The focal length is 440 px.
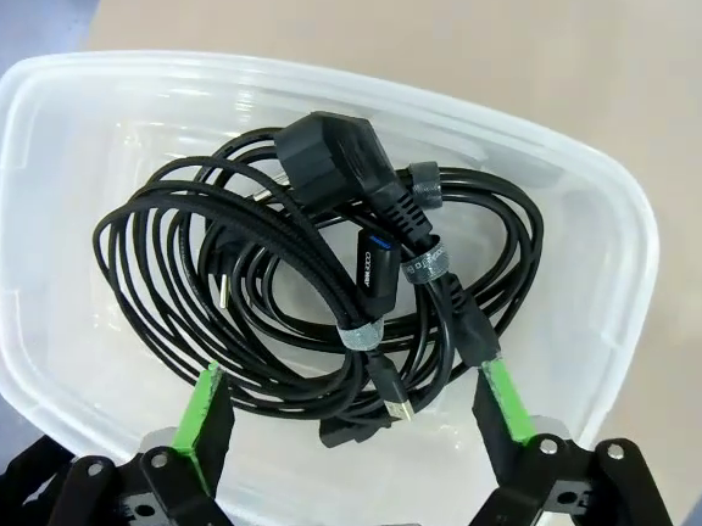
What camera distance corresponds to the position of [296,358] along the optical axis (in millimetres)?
281

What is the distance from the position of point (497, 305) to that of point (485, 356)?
28mm

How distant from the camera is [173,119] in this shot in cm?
27.1

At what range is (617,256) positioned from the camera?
145 mm

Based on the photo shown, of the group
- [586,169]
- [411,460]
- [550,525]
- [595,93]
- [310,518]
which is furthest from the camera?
[550,525]

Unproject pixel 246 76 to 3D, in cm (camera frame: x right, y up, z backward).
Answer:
(-3.9, 6.9, -15.2)

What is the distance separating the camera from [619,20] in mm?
210

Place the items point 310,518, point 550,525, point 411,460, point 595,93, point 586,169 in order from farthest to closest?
point 550,525 > point 411,460 > point 595,93 > point 310,518 > point 586,169

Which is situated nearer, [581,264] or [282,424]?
[581,264]

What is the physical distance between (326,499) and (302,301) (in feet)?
0.399

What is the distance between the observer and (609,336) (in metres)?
0.144

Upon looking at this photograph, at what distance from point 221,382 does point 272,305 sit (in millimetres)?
108

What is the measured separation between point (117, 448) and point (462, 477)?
0.690 ft

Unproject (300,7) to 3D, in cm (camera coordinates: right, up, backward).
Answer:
(-3.3, 16.4, -25.1)

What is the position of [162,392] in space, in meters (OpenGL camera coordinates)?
(-0.126, -0.087, -0.270)

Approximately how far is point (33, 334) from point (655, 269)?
341 mm

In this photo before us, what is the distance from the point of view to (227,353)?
0.834 ft

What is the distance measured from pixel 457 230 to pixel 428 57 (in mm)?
105

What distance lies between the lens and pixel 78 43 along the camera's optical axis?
1.267m

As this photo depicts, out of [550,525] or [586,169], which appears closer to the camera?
[586,169]

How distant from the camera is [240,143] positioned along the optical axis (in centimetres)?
21.4

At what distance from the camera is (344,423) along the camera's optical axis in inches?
9.79
